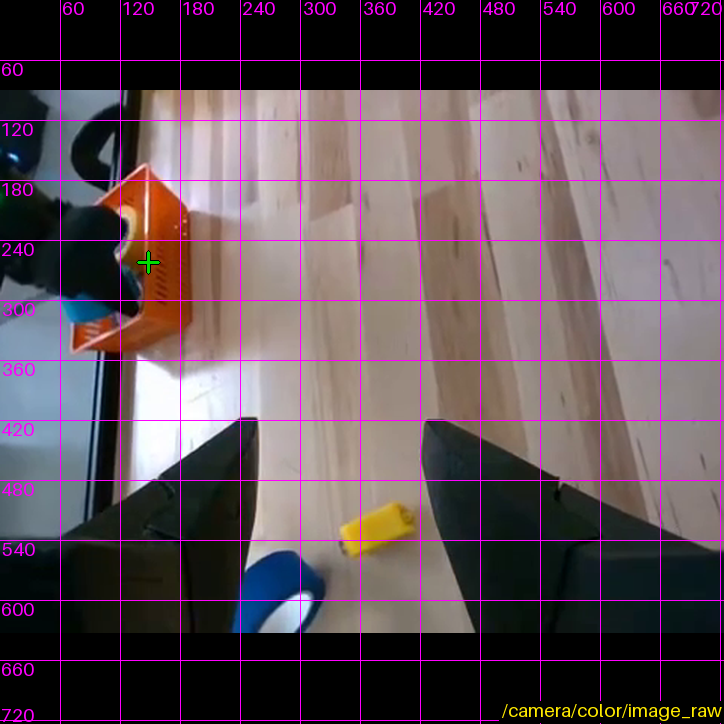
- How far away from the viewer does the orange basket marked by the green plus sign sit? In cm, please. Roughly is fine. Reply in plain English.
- It's about 41 cm away.
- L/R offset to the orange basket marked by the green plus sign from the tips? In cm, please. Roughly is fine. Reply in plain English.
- About 14 cm to the left, I think.
